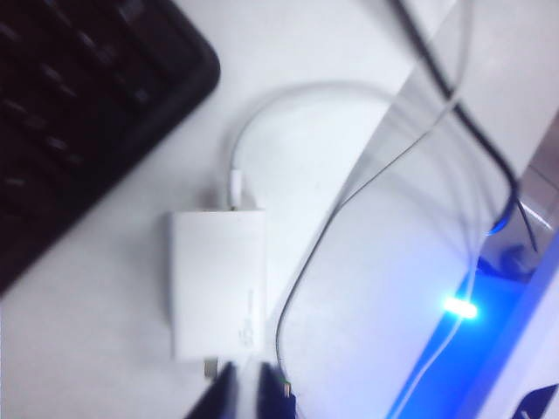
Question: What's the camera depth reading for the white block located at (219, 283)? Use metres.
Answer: 0.178

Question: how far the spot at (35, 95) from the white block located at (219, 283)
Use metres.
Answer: 0.104

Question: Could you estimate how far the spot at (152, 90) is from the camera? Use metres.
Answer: 0.164

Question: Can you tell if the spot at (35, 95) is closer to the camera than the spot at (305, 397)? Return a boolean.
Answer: true

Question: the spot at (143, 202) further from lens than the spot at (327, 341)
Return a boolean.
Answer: false

